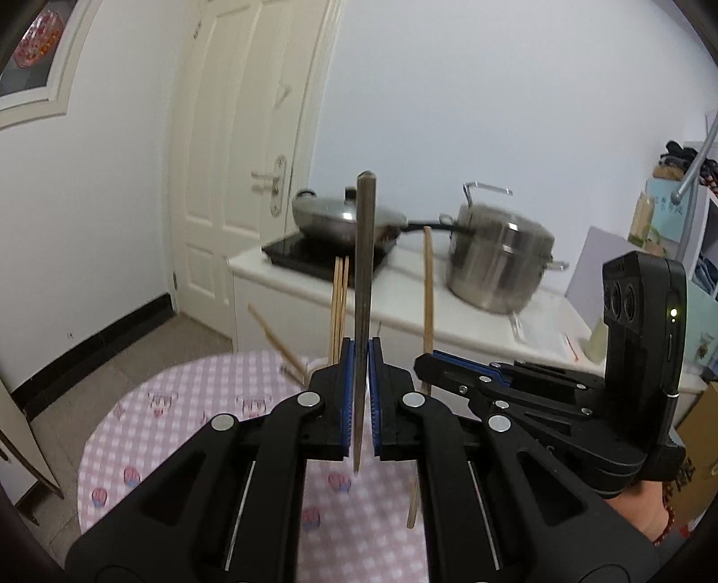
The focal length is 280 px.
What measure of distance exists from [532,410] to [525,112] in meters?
0.994

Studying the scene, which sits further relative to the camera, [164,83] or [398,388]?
[164,83]

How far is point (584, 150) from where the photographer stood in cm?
67.3

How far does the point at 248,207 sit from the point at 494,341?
109.1 cm

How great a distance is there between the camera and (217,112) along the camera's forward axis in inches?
40.25

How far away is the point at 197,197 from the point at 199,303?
2.108 ft

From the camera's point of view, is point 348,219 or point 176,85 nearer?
point 348,219

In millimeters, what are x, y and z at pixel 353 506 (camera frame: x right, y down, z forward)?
(-9, 274, 247)

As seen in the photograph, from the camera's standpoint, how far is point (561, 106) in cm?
64.7

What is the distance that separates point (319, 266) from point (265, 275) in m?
0.128

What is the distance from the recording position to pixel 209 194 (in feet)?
3.889

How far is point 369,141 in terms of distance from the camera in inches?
35.60

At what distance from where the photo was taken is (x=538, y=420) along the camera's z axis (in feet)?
0.304

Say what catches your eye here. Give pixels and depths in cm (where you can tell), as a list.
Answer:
- white door [242, 179]: 110.1 cm
- pink checked cloth [188, 404]: 32.6 cm
- dark wooden chopstick [363, 269]
- steel pot [498, 260]: 58.0 cm

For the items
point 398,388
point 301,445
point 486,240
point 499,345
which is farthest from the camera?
point 486,240

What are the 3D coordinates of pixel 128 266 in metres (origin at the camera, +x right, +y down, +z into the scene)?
(-1.344, -0.058, 1.182)

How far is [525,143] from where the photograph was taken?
74.6cm

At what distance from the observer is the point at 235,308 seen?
2.211 feet
